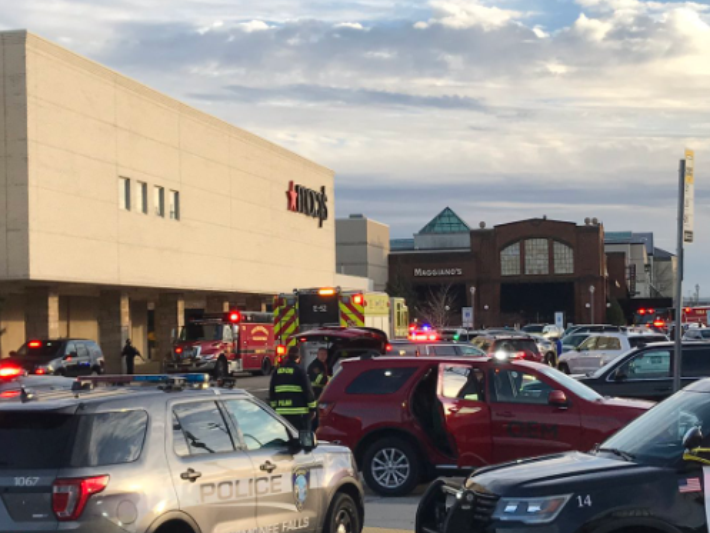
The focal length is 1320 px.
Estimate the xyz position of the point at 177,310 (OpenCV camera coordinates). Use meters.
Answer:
(-8.62, 2.16, 64.45)

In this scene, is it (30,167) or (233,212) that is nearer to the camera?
(30,167)

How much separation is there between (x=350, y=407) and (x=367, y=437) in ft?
1.38

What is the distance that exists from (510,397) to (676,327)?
248 cm

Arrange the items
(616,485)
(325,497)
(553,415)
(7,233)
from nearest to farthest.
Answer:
1. (616,485)
2. (325,497)
3. (553,415)
4. (7,233)

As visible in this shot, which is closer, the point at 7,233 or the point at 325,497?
the point at 325,497

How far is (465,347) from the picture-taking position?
103ft

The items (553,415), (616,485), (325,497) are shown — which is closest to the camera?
(616,485)

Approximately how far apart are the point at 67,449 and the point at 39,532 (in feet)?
1.76

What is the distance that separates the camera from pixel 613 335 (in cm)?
3865

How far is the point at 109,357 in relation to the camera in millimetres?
55994

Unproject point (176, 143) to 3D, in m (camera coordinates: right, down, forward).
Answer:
(-7.72, -5.31, 57.26)

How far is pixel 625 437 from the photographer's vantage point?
9318mm

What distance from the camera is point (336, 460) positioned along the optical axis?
36.1ft

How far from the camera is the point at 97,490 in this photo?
8.18 m

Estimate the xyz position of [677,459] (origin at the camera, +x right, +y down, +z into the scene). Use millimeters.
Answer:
(2048, 1224, 8372)

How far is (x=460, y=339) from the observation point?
4381 cm

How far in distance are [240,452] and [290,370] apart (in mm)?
8853

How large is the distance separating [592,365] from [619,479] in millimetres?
28218

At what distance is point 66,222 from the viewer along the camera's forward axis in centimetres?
4662

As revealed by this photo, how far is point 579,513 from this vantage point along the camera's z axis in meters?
8.06

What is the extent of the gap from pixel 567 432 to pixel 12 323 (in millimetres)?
37275
